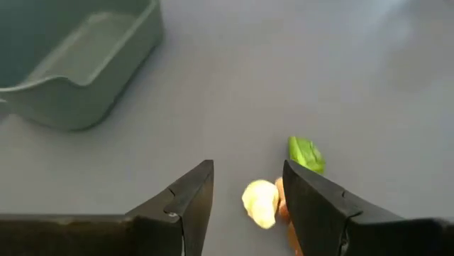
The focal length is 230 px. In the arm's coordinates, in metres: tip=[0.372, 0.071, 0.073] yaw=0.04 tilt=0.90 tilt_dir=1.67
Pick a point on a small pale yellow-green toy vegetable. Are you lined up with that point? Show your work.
Small pale yellow-green toy vegetable: pixel (260, 195)
Going straight down, the gripper lands at: (250, 204)
Offset right in the picture ≈ 0.007 m
Offset up in the picture ≈ 0.005 m
Picture right, in the arm's axes = (cos(yaw), sin(yaw)) = (cos(0.04), sin(0.04)) = (0.999, 0.040)
Picture up, in the arm's axes = (-sin(yaw), cos(yaw)) = (-0.040, 0.999)
Move = offset right × picture right + offset up × picture up = 0.007 × (0.999, 0.040) + 0.005 × (-0.040, 0.999) = (0.007, 0.005) m
Target = tip + move = (0.372, 0.071) + (0.007, 0.005) = (0.379, 0.076) m
Length of the move = √(0.007² + 0.005²) = 0.009 m
Lined up (within 0.02 m)? 0.009 < 0.02, so yes
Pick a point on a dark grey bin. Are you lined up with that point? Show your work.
Dark grey bin: pixel (76, 43)
Going straight down, the gripper lands at: (250, 204)
Offset right in the picture ≈ -0.218 m
Offset up in the picture ≈ 0.212 m
Picture right, in the arm's axes = (cos(yaw), sin(yaw)) = (cos(0.04), sin(0.04)) = (0.999, 0.040)
Picture up, in the arm's axes = (-sin(yaw), cos(yaw)) = (-0.040, 0.999)
Move = offset right × picture right + offset up × picture up = -0.218 × (0.999, 0.040) + 0.212 × (-0.040, 0.999) = (-0.226, 0.203) m
Target = tip + move = (0.372, 0.071) + (-0.226, 0.203) = (0.146, 0.274) m
Length of the move = √((-0.226)² + 0.203²) = 0.304 m
Lined up (within 0.02 m)? 0.304 ≥ 0.02, so no
